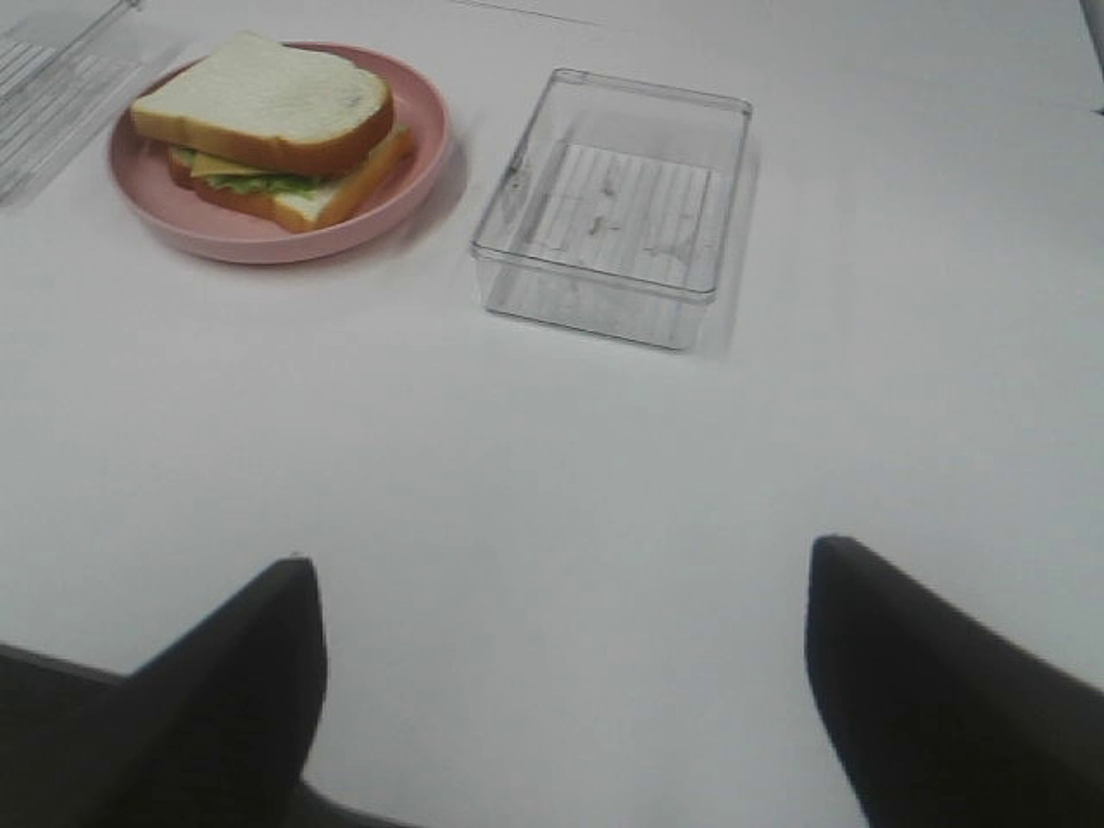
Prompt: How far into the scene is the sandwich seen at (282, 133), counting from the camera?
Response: 48.5 cm

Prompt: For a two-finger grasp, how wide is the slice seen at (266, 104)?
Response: 12.9 cm

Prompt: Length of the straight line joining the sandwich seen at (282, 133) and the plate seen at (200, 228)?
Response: 7.6 cm

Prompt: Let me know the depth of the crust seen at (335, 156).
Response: 49.3 cm

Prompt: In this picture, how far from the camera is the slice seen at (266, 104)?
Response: 50.3 cm

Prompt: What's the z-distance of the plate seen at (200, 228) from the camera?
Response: 50.7 cm

